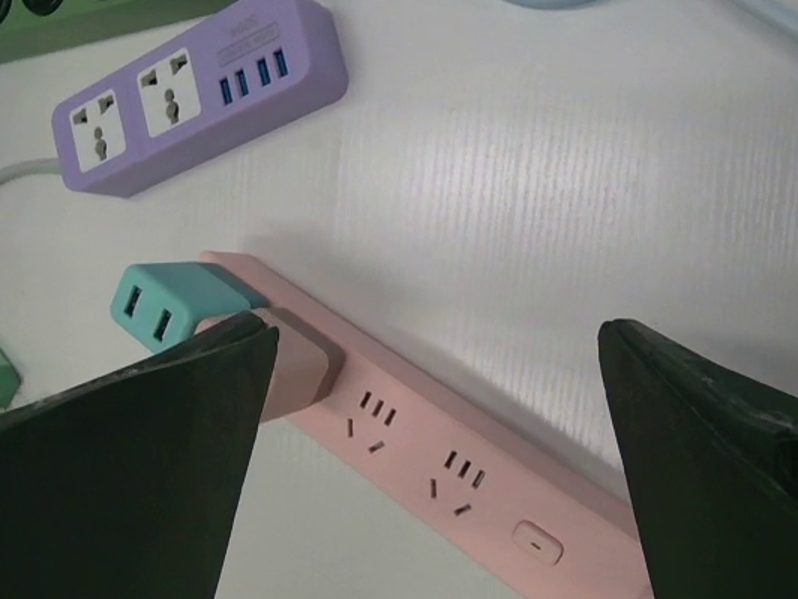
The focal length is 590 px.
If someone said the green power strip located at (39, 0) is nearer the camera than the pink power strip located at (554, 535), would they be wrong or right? wrong
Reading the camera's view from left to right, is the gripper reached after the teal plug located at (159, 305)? yes
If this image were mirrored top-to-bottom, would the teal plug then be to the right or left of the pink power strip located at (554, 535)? left
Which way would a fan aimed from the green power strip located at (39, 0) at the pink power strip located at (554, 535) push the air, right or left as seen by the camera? right
